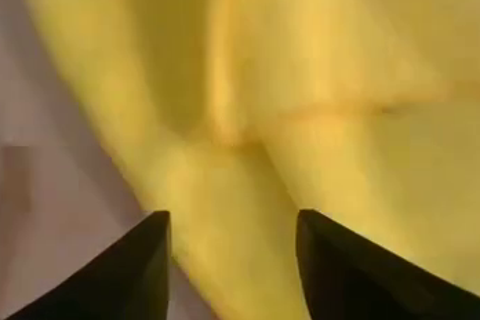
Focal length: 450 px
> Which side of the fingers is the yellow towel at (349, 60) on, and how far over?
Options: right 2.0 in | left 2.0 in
right 2.0 in
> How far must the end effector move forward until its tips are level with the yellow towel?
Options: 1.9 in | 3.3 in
3.3 in
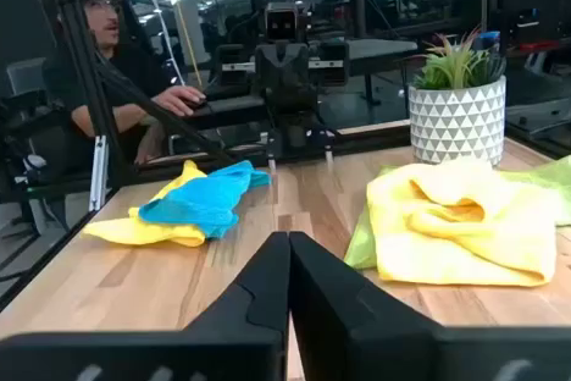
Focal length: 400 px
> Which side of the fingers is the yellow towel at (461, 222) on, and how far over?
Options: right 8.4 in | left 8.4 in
right 8.4 in
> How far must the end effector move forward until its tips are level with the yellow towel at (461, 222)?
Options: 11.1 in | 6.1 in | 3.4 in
11.1 in
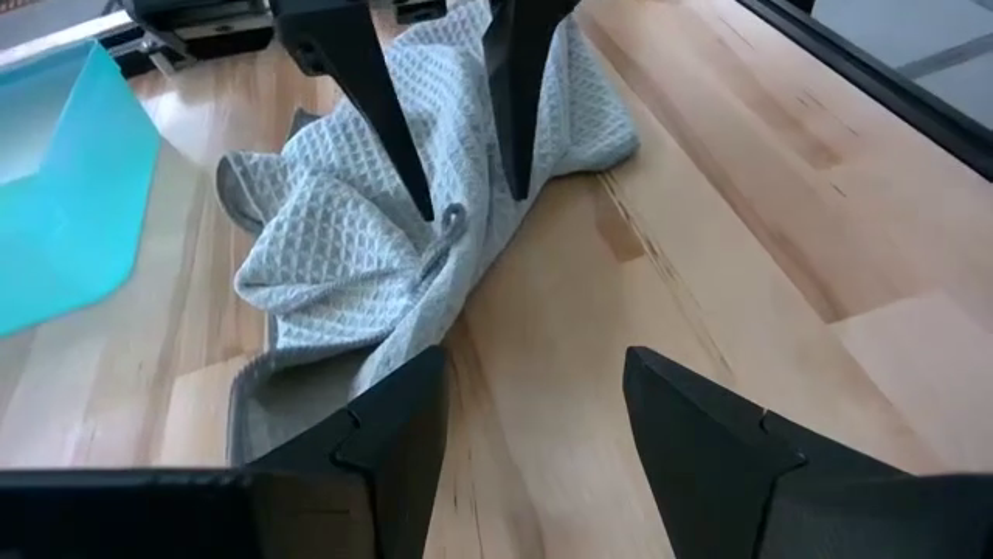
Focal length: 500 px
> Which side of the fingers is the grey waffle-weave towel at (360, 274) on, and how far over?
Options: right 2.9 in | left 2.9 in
left 2.9 in
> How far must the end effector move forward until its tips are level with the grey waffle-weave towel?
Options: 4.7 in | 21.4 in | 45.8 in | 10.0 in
4.7 in
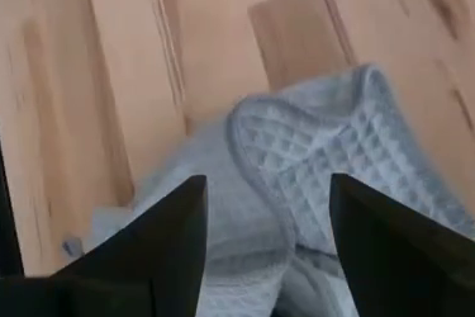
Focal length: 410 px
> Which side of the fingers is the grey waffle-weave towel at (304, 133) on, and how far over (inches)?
Right 0.8 in
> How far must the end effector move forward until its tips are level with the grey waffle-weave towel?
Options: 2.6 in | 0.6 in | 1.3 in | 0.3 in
2.6 in
